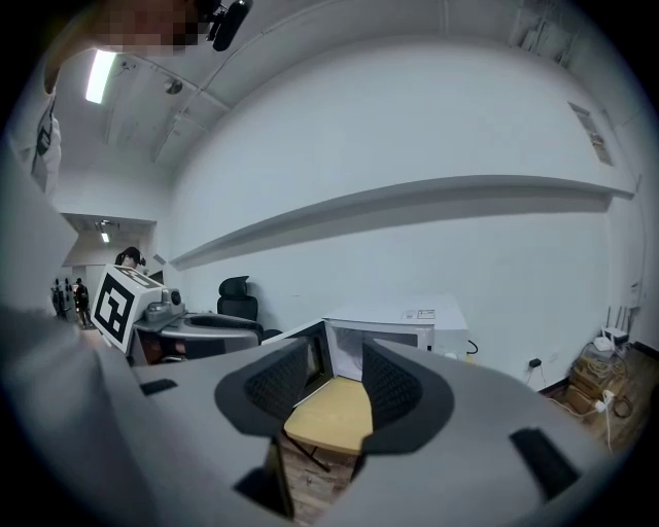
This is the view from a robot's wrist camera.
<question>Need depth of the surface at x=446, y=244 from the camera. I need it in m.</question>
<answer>0.697 meters or so.</answer>
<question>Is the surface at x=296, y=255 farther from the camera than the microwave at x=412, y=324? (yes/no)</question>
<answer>Yes.</answer>
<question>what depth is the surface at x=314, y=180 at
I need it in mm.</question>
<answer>782 millimeters from the camera.</answer>
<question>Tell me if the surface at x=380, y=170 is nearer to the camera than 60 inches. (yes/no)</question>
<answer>Yes.</answer>
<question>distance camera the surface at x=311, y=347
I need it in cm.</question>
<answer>Its depth is about 47.9 centimeters.</answer>
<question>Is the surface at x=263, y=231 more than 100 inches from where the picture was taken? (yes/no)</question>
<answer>No.</answer>
